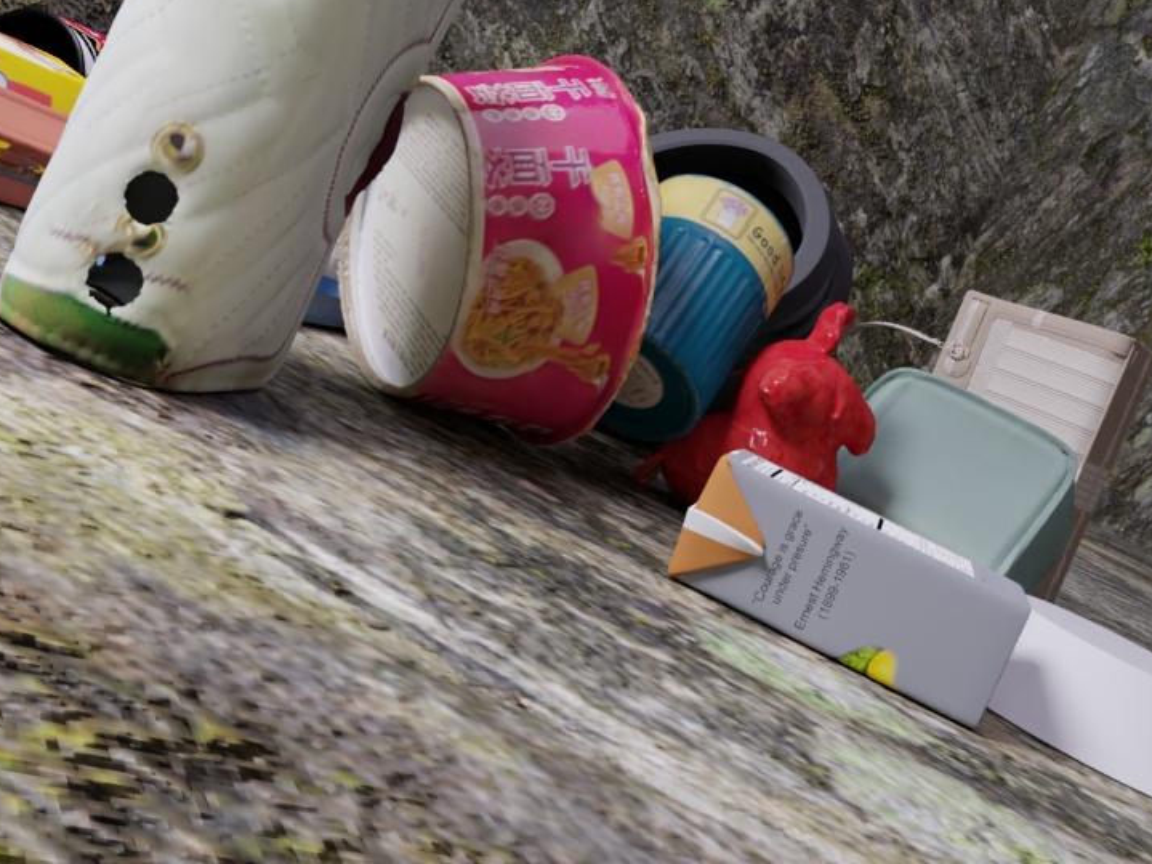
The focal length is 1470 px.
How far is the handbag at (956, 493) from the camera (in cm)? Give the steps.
Opposite edges: (864, 397), (1074, 506)
Real span ≈ 12.3 cm
Apparent span = √((1074 - 864)² + (506 - 397)²) = 237 px
Depth = focal length · real span / apparent span = 1470 · 12.3 / 237 = 76.3 cm
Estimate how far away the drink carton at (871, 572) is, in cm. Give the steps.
Opposite edges: (691, 508), (1006, 666)
Real span ≈ 13.3 cm
Apparent span = √((1006 - 691)² + (666 - 508)²) = 352 px
Depth = focal length · real span / apparent span = 1470 · 13.3 / 352 = 55.5 cm
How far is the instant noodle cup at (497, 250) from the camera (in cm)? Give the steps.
Opposite edges: (558, 56), (556, 442)
Real span ≈ 17.0 cm
Apparent span = √((558 - 556)² + (442 - 56)²) = 386 px
Depth = focal length · real span / apparent span = 1470 · 17.0 / 386 = 64.7 cm
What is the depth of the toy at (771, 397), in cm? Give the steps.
Opposite edges: (646, 483), (840, 302)
Real span ≈ 12.8 cm
Apparent span = √((840 - 646)² + (483 - 302)²) = 265 px
Depth = focal length · real span / apparent span = 1470 · 12.8 / 265 = 71.0 cm
